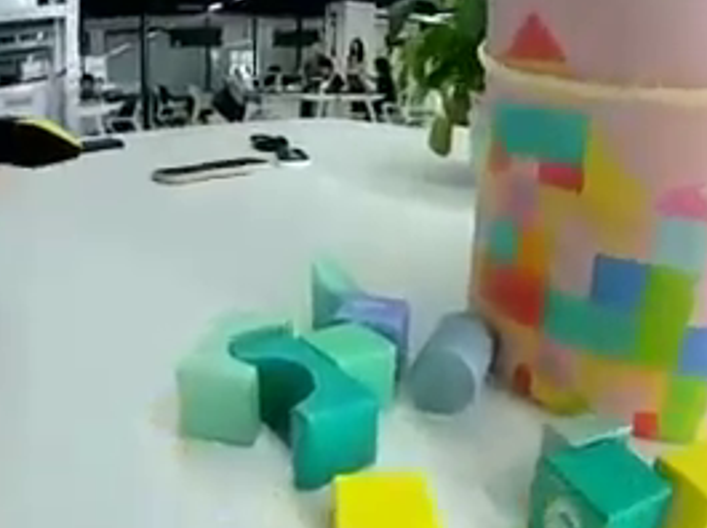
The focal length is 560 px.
In this photo, the way the green cube at (593, 500) must go, left or right, to reach the grey cylinder at (449, 364) is left.
the grey cylinder at (449, 364) is the destination; in depth from the camera, the green cube at (593, 500) goes farther
Left/right direction to push the grey cylinder at (449, 364) to the pink patterned bucket at (665, 190): right.
Looking at the image, the green cube at (593, 500) is positioned relative to the grey cylinder at (449, 364) in this vertical direction: down.
Looking at the image, the pink patterned bucket at (665, 190) is positioned relative to the green cube at (593, 500) in this vertical direction: up.
